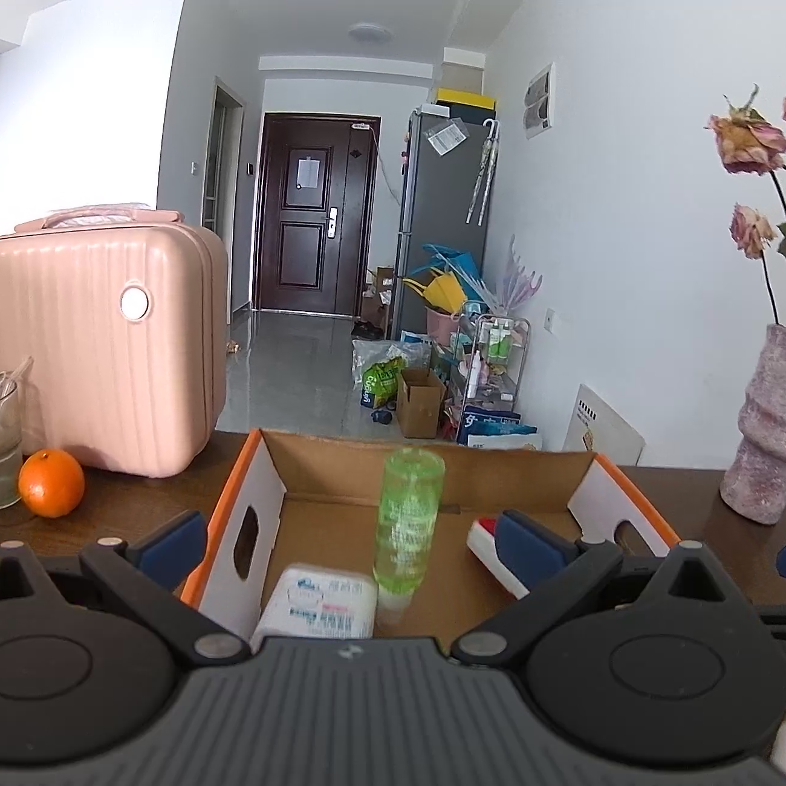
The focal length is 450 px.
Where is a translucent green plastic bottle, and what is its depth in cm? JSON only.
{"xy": [413, 473], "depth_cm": 22.5}
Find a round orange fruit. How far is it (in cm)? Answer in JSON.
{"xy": [51, 476], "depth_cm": 31.4}
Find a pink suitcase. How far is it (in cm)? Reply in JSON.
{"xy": [118, 312], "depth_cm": 32.7}
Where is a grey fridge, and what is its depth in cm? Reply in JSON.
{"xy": [437, 189], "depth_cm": 259.8}
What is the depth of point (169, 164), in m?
2.270
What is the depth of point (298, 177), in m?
4.111
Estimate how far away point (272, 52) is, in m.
3.303
